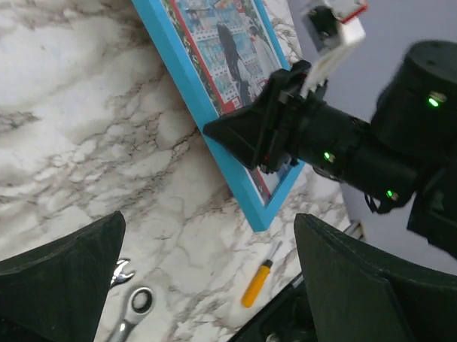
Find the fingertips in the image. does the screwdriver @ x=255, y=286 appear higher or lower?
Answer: lower
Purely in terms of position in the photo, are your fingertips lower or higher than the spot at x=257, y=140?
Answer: lower
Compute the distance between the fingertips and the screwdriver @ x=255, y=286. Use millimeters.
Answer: 371mm
